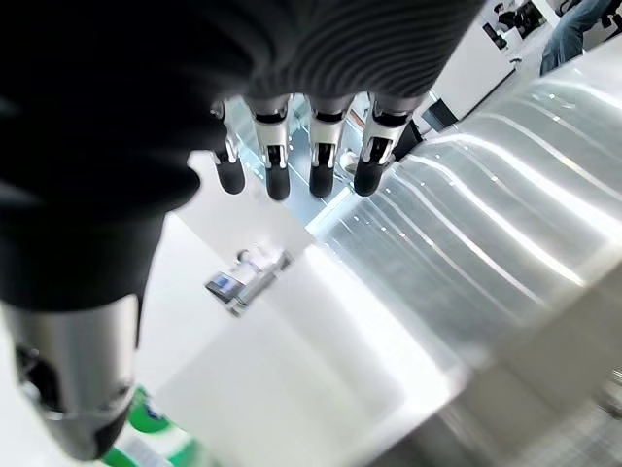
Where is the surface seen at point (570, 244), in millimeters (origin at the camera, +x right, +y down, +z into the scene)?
(267, -3, 298)

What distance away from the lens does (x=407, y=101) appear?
9.9 centimetres

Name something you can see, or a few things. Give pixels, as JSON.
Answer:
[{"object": "green can", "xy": [146, 433]}]

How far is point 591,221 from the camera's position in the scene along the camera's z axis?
0.296m

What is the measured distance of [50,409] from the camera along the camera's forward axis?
0.067 metres

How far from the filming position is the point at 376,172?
0.517 feet

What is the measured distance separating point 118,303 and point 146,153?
0.032 m

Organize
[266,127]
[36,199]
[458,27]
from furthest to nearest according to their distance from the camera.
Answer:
[266,127], [458,27], [36,199]

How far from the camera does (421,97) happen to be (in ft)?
0.324

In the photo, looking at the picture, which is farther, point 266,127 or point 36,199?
point 266,127

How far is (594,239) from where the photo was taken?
0.950ft

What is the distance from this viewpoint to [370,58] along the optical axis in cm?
7.3

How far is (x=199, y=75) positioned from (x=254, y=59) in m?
0.011

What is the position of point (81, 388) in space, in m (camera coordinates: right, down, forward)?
(-0.047, 0.031, 0.067)

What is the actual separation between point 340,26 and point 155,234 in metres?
0.057

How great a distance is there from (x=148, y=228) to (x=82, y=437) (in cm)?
5.6

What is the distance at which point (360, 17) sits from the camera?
65 mm

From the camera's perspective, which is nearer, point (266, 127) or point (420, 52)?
point (420, 52)
